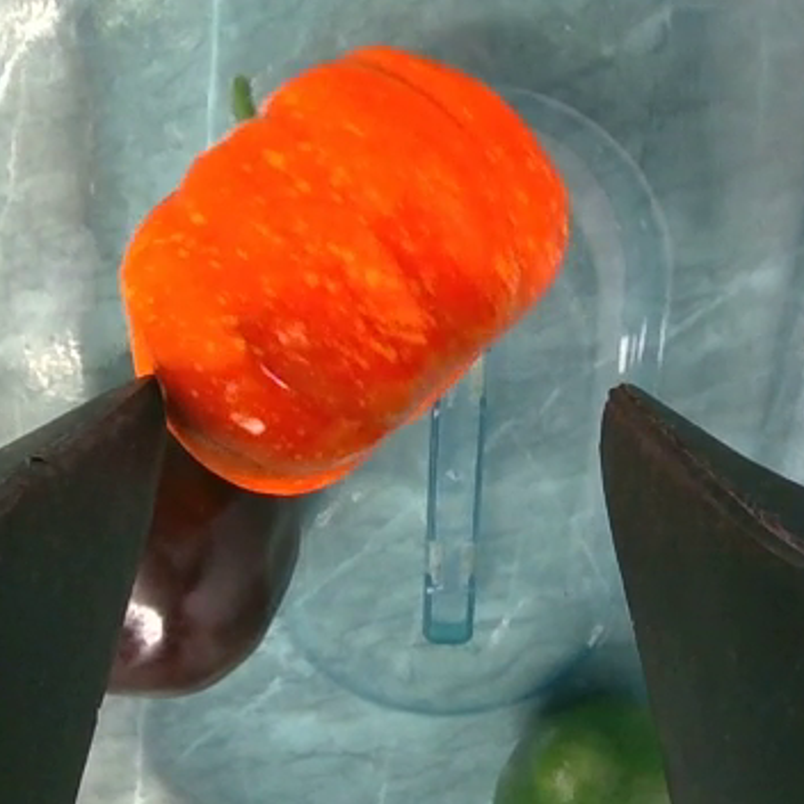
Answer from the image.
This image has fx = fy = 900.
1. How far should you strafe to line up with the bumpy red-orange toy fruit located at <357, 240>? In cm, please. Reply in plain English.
Roughly 0.2 cm left.
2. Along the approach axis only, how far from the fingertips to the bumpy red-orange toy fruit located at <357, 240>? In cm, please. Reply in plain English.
Approximately 0.6 cm.
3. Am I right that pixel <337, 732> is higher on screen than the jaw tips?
No.
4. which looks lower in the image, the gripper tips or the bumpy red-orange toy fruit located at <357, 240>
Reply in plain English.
In the image, the gripper tips appear lower than the bumpy red-orange toy fruit located at <357, 240>.
